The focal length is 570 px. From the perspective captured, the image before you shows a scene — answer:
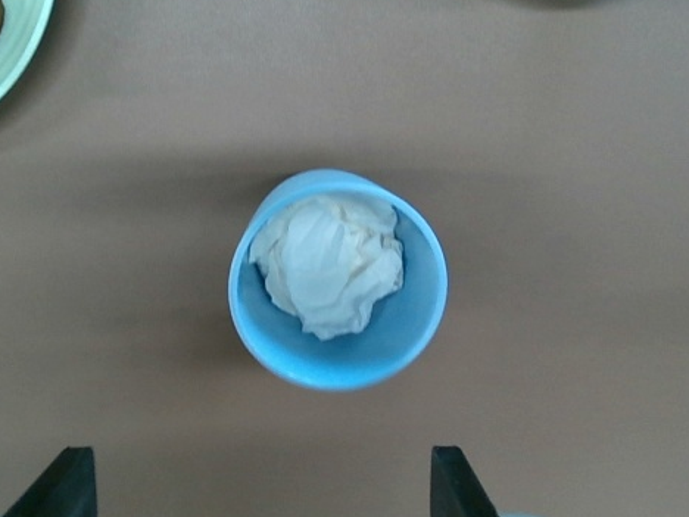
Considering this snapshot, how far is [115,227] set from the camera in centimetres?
28.9

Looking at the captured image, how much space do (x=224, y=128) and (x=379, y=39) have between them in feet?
0.29

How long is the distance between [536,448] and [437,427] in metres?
0.07

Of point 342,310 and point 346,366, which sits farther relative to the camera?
point 342,310

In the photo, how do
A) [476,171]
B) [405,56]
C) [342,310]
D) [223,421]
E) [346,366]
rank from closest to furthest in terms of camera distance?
[346,366], [342,310], [405,56], [476,171], [223,421]

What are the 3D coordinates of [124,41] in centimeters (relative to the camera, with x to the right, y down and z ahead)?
(-10.6, -10.5, 26.4)

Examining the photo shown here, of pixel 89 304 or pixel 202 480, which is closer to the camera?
pixel 89 304

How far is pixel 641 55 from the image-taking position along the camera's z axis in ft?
0.98

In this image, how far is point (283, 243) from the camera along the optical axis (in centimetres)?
24.9

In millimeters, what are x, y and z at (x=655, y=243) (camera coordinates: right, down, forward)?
(174, -8, 332)

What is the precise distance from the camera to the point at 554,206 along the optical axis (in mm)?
318

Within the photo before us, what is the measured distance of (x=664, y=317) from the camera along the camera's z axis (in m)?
0.35

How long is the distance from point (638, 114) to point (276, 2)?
0.20 meters

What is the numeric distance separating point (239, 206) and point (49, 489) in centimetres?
19.0

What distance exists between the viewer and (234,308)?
0.20m

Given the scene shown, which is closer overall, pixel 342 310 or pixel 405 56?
pixel 342 310

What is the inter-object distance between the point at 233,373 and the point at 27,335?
0.377 feet

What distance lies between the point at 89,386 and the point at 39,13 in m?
0.20

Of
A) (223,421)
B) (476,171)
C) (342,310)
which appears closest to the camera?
(342,310)

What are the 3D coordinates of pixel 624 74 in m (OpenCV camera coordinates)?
(0.144, -0.095, 0.301)

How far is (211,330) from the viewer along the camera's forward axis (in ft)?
1.03

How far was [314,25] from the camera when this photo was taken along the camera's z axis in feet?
0.90

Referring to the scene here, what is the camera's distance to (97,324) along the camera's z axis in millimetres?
303
